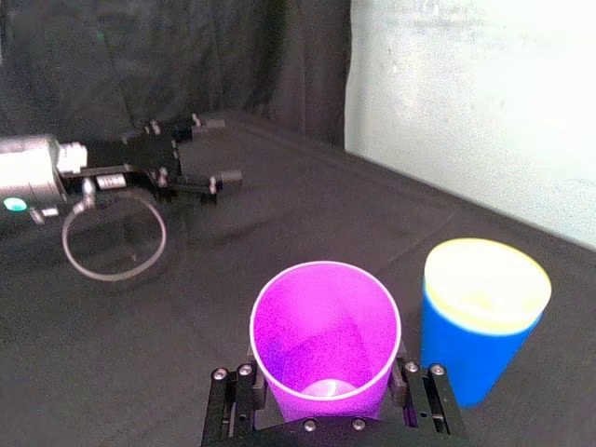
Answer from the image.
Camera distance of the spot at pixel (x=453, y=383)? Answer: Roughly 220 mm
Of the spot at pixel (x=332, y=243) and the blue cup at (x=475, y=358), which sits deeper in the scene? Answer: The spot at pixel (x=332, y=243)
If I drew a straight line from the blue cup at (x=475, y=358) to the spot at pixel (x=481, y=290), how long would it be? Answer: Roughly 38 mm
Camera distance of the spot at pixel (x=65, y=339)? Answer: Roughly 294 mm
